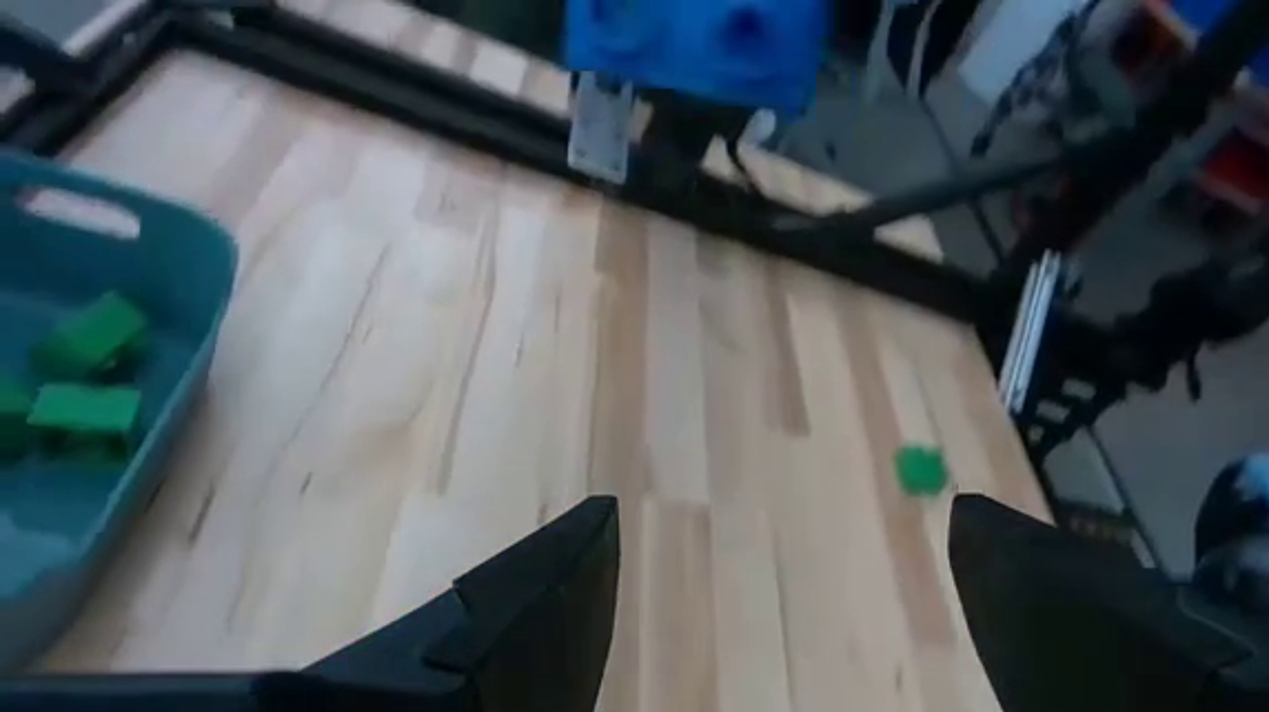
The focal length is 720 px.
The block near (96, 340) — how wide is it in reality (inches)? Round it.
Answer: Looks like 1 inch.
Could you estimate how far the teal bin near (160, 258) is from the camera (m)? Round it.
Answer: Roughly 0.34 meters.
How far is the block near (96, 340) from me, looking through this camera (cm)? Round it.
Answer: Estimated at 32 centimeters.
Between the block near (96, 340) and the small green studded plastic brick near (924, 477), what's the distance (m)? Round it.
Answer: Around 0.50 meters, point to point.
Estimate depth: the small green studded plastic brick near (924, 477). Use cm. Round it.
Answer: It's roughly 55 centimeters from the lens.
